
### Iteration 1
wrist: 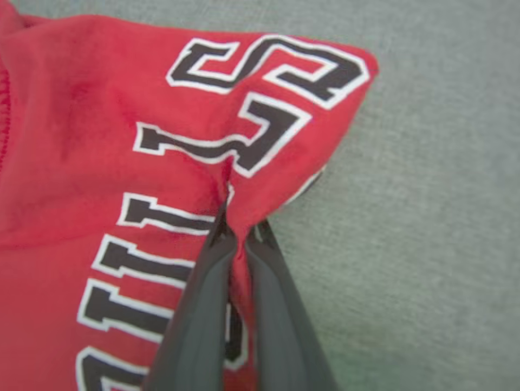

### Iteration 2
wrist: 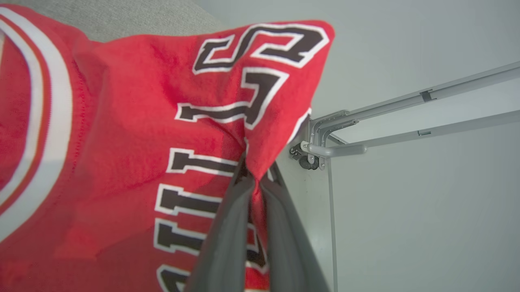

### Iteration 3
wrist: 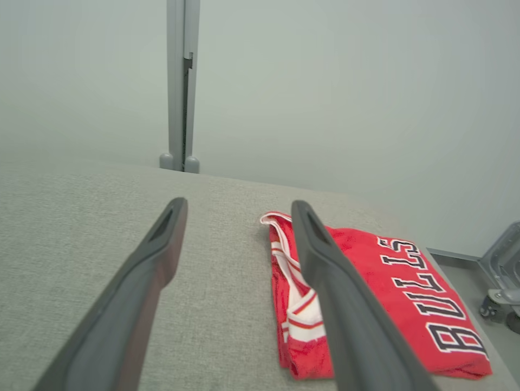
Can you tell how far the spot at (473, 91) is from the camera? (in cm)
59.9cm.
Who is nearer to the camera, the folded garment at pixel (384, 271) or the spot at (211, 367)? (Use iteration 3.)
The spot at (211, 367).
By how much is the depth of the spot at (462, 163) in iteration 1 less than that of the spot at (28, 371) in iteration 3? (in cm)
5.1cm.
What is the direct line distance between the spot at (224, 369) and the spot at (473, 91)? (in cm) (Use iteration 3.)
73.8cm.
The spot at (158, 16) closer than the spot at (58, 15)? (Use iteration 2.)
Nope.
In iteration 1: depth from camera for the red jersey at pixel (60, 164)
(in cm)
9.4cm.
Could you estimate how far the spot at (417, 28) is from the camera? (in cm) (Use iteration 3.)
53.4cm.
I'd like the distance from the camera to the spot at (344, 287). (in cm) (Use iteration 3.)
7.2cm.
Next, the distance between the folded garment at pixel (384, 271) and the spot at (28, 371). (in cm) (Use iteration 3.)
33.0cm.
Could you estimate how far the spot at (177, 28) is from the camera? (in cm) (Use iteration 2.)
22.1cm.
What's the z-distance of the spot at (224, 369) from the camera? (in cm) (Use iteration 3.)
20.4cm.
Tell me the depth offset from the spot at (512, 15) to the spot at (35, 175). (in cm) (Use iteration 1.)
-5.5cm.
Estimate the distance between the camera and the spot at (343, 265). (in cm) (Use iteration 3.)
7.7cm.
